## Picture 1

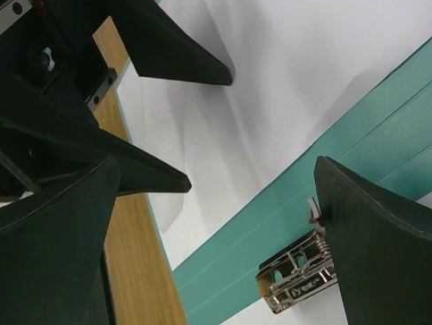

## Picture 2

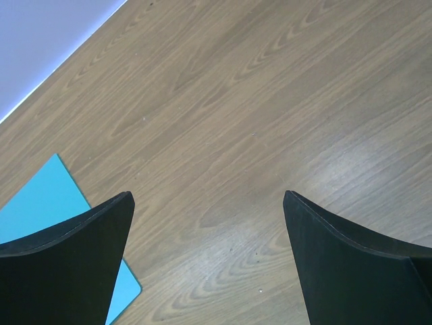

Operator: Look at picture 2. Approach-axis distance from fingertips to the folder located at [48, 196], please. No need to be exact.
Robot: 18cm
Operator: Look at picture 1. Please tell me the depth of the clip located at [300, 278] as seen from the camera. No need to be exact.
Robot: 18cm
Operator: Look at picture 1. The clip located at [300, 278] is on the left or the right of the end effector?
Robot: Right
